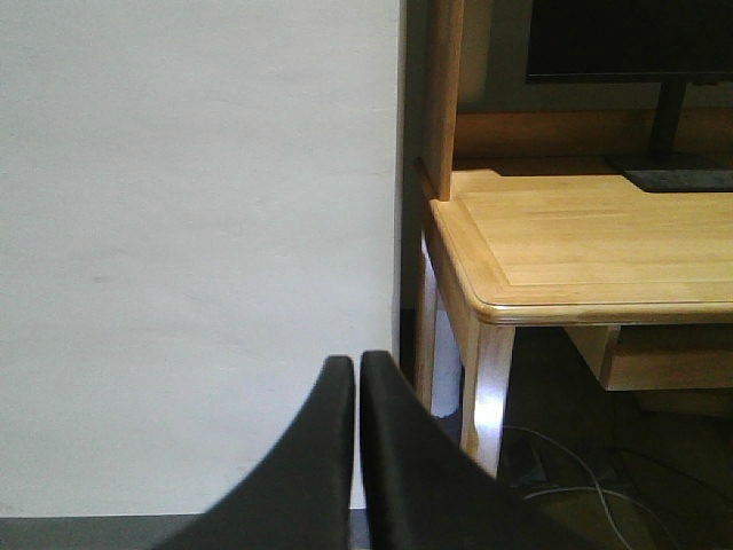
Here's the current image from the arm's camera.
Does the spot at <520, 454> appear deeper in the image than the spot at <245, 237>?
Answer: Yes
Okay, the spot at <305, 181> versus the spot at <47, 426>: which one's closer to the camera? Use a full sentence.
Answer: Of the spot at <305, 181> and the spot at <47, 426>, the lower depth value goes to the spot at <305, 181>.
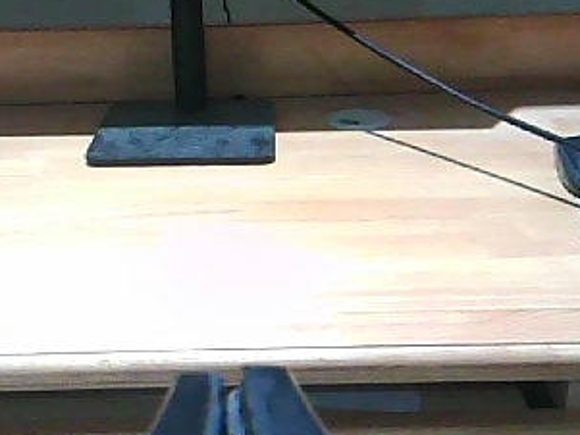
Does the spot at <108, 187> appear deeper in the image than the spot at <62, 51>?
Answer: No
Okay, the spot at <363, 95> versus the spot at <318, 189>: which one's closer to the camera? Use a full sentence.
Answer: Of the spot at <363, 95> and the spot at <318, 189>, the lower depth value goes to the spot at <318, 189>.
